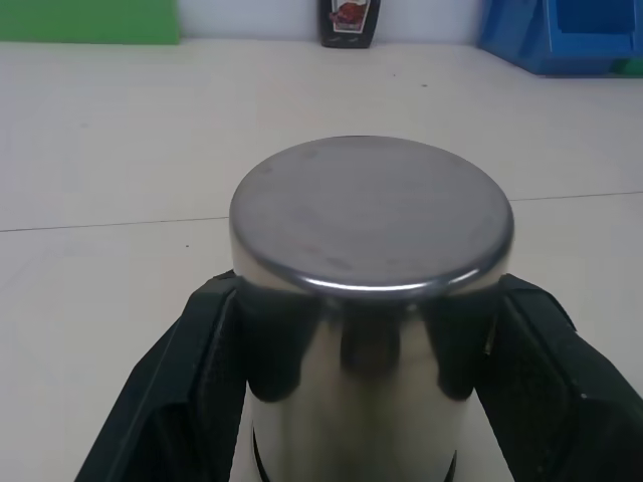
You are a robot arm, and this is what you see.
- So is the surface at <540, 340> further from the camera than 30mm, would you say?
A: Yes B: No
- A
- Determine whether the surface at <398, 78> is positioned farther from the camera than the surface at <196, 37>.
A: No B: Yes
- A
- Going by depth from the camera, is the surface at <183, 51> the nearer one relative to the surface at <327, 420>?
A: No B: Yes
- A
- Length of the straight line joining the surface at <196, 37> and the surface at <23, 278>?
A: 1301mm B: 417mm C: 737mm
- B
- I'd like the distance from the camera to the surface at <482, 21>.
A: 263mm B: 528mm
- B
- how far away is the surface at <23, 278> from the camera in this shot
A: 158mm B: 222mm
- A
